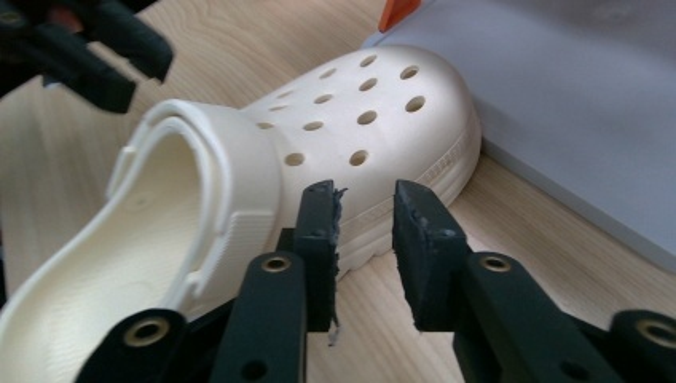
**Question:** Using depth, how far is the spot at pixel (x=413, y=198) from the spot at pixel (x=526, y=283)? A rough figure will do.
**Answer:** 33 mm.

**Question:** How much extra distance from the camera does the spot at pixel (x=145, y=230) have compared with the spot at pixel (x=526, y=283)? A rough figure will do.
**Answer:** 110 mm.

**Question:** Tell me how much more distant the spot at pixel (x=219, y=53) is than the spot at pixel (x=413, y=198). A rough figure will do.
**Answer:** 232 mm.

